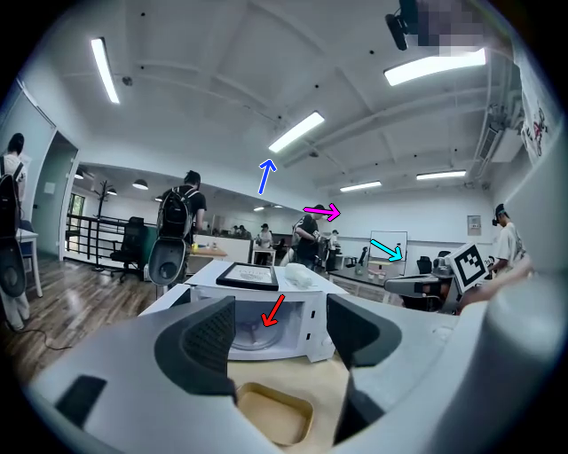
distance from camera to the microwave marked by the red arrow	0.4 m
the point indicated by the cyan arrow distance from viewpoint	3.3 m
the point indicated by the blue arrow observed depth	3.7 m
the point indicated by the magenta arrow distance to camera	5.4 m
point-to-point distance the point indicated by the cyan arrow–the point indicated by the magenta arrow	2.9 m
